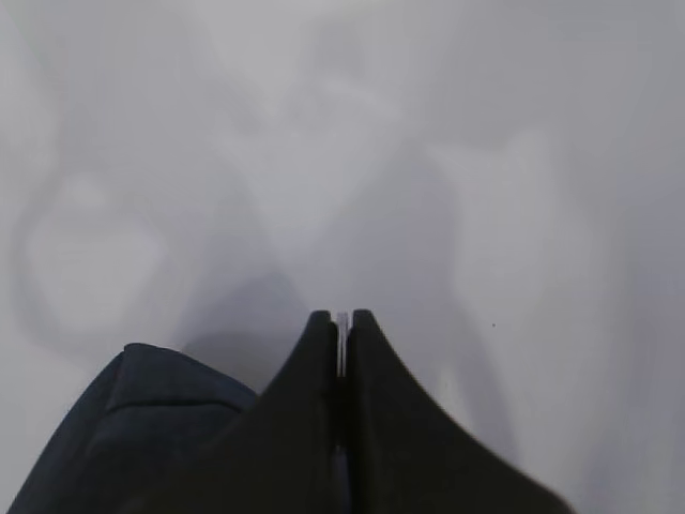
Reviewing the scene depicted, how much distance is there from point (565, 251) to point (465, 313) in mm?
52

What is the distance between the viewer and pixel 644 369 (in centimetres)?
22.1

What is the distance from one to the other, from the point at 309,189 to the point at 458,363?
109 millimetres

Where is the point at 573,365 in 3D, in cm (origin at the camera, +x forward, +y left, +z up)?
(22.7, -9.8, -5.5)

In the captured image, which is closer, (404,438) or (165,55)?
(404,438)

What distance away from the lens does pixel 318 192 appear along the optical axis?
0.262 m

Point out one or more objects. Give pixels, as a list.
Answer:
- bag (139, 428)

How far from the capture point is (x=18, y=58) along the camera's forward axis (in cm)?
31.2

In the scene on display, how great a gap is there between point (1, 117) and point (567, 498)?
0.352 metres

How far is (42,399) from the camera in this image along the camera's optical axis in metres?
0.273

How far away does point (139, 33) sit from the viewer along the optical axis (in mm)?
298

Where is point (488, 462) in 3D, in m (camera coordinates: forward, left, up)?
(0.066, -0.018, -0.028)

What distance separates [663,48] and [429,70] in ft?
0.343

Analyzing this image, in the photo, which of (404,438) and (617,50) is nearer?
(404,438)

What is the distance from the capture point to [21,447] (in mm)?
271

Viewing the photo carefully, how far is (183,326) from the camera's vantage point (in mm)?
264

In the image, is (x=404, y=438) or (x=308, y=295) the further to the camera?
(x=308, y=295)

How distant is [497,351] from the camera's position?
0.766 feet
